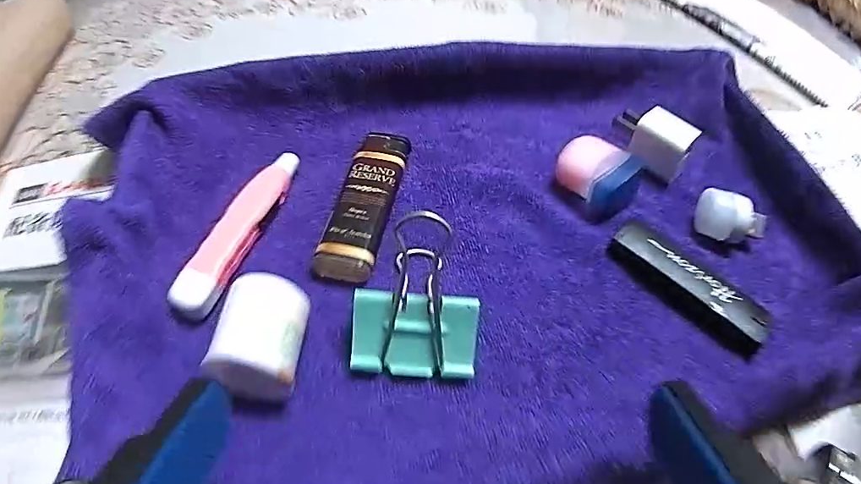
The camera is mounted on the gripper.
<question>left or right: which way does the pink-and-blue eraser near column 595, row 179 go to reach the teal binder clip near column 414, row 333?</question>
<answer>Left.</answer>
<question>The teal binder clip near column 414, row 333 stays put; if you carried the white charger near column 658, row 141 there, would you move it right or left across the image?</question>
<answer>Left.</answer>
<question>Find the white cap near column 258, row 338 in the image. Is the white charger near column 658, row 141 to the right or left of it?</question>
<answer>Right.</answer>
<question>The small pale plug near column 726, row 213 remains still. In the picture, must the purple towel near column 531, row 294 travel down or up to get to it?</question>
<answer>Up.</answer>
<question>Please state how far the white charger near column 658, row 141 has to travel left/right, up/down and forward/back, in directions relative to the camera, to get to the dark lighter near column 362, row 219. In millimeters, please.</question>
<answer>Left: 141 mm; down: 41 mm; back: 35 mm.</answer>
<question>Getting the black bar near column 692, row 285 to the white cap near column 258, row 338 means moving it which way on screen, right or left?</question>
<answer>Left.</answer>
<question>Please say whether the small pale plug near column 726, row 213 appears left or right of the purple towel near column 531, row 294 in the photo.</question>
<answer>Right.</answer>
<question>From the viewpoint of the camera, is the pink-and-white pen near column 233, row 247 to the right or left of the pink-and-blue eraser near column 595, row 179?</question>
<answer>Left.</answer>
